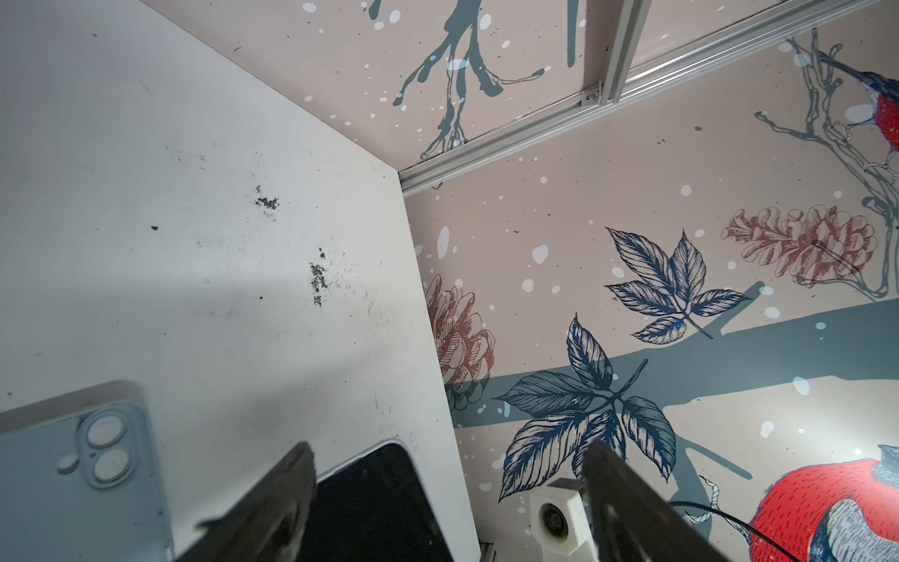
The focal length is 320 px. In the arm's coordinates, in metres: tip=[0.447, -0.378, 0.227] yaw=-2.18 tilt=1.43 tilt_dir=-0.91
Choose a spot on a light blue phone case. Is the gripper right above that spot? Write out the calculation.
Light blue phone case: at (82, 508)
Going straight down, the gripper lands at: (61, 519)
Error right in the image ≈ 0.006 m
Error up in the image ≈ 0.005 m
Image right, in the arm's axes = (cos(yaw), sin(yaw)) = (cos(-2.18), sin(-2.18)) = (-0.572, -0.820)
Image up, in the arm's axes = (-sin(yaw), cos(yaw)) = (0.820, -0.572)
Move = error right × image right + error up × image up = 0.006 × (-0.572, -0.820) + 0.005 × (0.820, -0.572) = (0.001, -0.008) m
Goal = tip + move = (0.447, -0.378) + (0.001, -0.008) = (0.448, -0.386) m
Length of the move = √(0.001² + (-0.008)²) = 0.008 m
Lined up (within 0.02 m)? 0.008 < 0.02, so yes
